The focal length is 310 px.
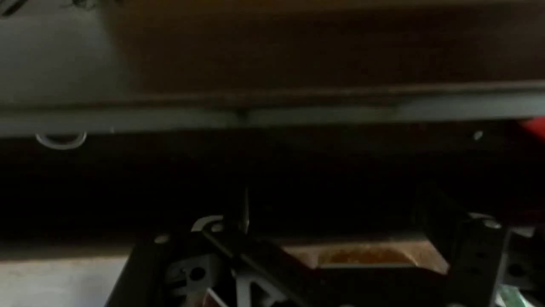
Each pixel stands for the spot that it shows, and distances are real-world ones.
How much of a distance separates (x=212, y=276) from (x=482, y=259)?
0.088 metres

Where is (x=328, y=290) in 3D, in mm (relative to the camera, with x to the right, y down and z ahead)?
(13, 33, 75)

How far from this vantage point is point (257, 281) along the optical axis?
0.289 ft

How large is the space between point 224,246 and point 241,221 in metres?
0.028

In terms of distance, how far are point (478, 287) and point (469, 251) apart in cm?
1.8

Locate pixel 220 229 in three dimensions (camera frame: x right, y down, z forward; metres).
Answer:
(-0.020, 0.027, 0.114)

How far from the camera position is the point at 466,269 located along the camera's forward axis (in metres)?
0.086

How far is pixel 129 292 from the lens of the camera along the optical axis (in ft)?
0.275

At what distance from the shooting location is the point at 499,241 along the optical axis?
4.07 inches

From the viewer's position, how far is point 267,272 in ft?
0.279

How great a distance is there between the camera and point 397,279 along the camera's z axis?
0.091 m

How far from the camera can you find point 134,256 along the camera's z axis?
98mm

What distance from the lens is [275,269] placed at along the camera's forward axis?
0.086 metres

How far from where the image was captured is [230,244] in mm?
103

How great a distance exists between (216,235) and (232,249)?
13 mm

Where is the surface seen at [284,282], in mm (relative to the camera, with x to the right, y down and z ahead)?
(2, 33, 81)

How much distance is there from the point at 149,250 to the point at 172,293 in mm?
18
